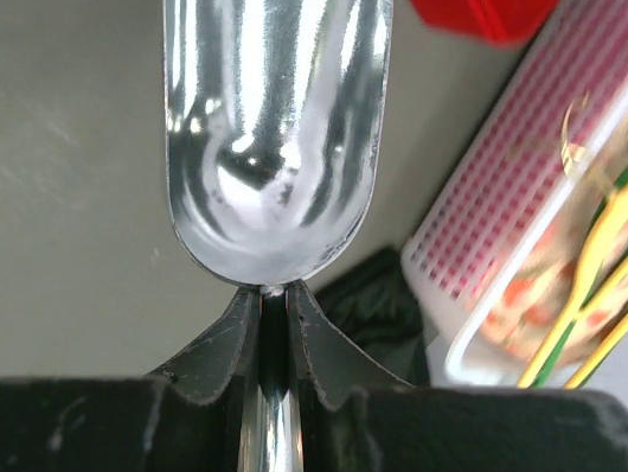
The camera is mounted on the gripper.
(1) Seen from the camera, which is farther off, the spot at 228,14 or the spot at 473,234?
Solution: The spot at 473,234 is deeper.
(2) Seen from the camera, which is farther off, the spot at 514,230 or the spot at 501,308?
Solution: The spot at 501,308 is deeper.
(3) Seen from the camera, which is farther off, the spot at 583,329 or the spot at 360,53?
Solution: The spot at 583,329 is deeper.
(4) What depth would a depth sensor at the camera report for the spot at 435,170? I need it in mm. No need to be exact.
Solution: The camera is 378 millimetres from the spot at 435,170.
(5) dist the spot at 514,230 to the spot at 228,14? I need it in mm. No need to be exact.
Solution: They're about 262 millimetres apart.
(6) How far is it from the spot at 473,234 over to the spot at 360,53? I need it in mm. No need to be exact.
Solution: It comes to 253 millimetres.
